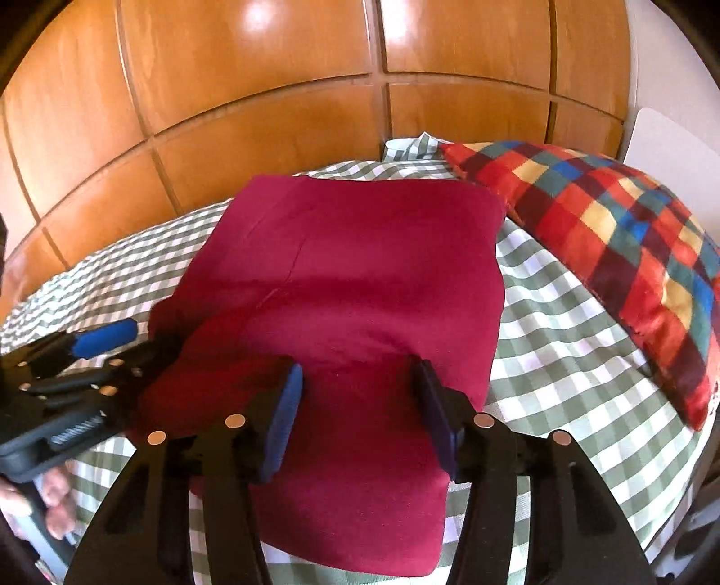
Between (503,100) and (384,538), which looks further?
(503,100)

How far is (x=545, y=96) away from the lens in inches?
14.31

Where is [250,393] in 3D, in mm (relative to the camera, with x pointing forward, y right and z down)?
(104, -44, 37)

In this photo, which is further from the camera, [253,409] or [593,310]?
[593,310]

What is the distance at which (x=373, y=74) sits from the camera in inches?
12.98

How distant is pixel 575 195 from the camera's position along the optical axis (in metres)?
0.201

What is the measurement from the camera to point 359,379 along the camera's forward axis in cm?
10.9

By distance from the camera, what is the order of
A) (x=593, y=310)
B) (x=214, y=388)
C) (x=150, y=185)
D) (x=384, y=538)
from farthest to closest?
(x=150, y=185)
(x=593, y=310)
(x=214, y=388)
(x=384, y=538)

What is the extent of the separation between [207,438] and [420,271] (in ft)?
0.386

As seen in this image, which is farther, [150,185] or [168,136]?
[150,185]

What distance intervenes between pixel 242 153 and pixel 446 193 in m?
0.363

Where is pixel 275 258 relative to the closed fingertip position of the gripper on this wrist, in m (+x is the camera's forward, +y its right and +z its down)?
(0.025, -0.049, -0.062)

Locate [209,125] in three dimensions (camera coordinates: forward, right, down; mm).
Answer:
(329, -238, -282)

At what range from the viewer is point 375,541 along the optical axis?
2.92 inches

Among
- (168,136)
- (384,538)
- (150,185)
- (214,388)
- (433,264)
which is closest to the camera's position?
(384,538)

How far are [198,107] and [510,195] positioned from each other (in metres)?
0.456

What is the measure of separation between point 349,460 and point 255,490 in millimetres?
38

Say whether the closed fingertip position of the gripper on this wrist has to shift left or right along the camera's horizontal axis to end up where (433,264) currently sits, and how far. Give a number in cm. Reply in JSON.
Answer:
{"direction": "right", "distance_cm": 3.7}

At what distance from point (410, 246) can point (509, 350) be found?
0.100 metres

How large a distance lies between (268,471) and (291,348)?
5.9 cm

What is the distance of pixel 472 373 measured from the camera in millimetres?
116

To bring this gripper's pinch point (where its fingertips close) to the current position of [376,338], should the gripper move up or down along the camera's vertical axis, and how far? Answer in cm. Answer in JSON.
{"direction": "up", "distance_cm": 2.2}

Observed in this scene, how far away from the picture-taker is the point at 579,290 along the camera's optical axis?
0.585 ft

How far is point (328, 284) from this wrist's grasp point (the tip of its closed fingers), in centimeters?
4.9

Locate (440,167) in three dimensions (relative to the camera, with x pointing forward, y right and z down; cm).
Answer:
(35.5, 11.7, -19.5)

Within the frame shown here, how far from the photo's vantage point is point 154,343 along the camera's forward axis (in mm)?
129

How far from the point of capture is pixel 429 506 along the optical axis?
8.2 centimetres
